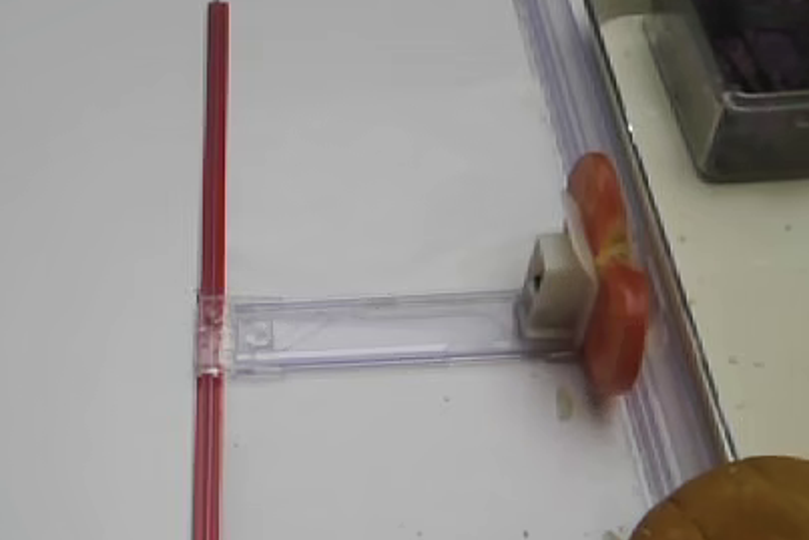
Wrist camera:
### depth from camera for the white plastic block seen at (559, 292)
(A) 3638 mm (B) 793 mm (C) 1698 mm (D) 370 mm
D

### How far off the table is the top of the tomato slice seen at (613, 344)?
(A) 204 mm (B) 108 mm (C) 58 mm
C

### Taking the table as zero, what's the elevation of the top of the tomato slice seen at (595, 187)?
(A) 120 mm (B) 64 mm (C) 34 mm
B

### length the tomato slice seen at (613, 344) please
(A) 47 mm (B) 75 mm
A

